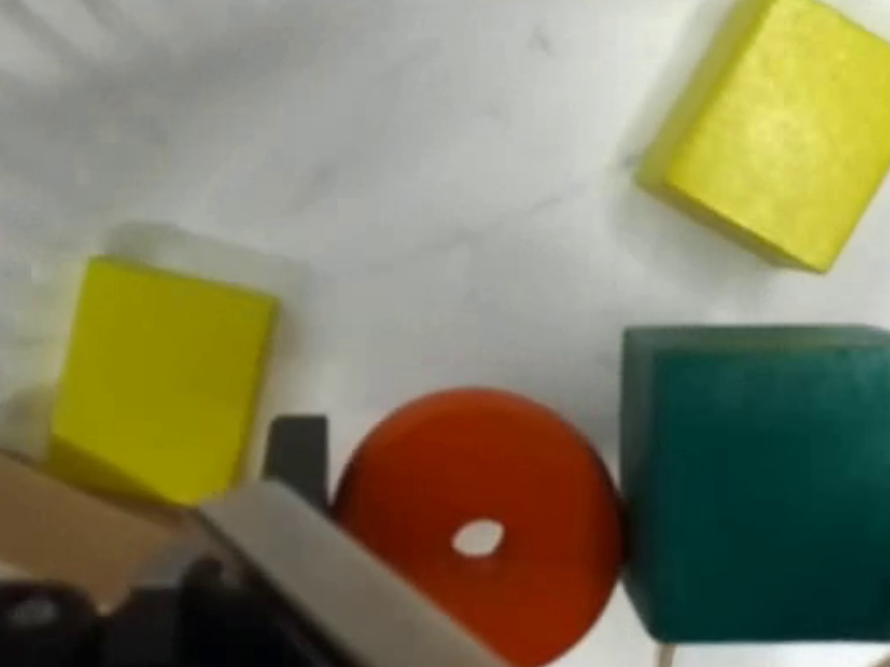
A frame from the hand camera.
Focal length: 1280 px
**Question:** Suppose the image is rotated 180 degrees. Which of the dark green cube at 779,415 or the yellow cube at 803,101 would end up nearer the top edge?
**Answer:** the dark green cube

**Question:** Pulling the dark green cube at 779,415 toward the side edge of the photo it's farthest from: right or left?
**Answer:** left

